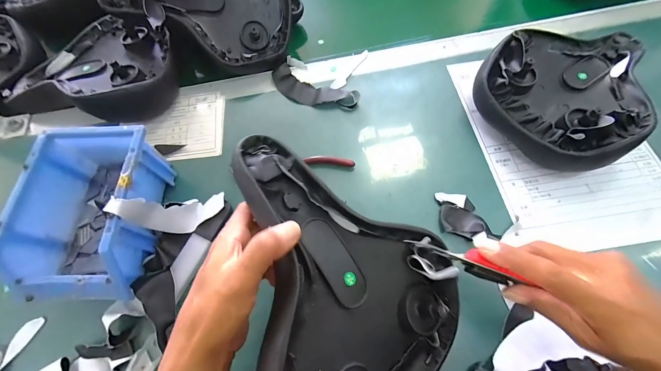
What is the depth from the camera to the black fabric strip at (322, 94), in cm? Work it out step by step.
Opposite edges: (272, 73), (355, 106)
Real size parallel to the image plane ≈ 13.2 cm
Size in the image = √((355 - 272)² + (106 - 73)²) = 89 px
Focal length ≈ 290 px
Depth = focal length × real size / size in the image = 290 × 13.2 / 89 = 43.0 cm
